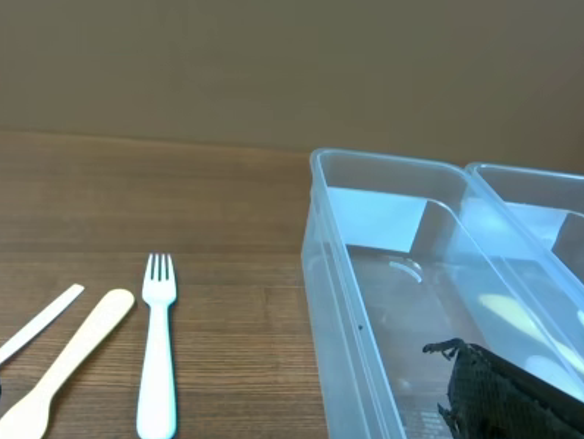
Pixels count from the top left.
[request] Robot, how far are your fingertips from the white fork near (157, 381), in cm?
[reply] 21.6 cm, roughly.
